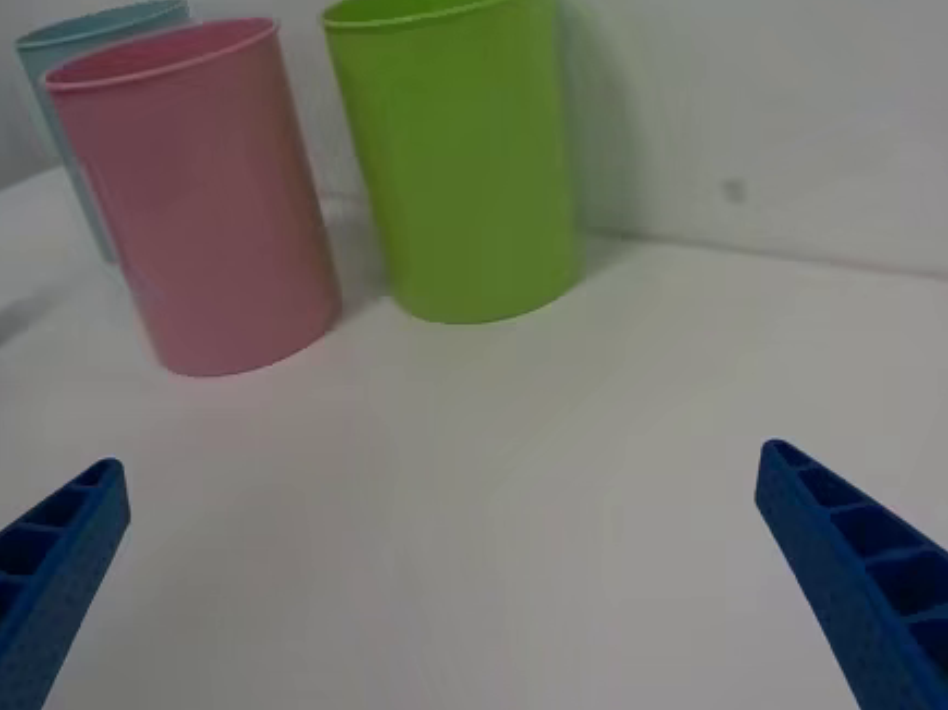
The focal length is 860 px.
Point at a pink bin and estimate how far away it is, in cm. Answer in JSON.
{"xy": [201, 175], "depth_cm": 54.5}
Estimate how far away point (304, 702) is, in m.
0.367
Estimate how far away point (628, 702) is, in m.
0.337
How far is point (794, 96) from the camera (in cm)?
53.7
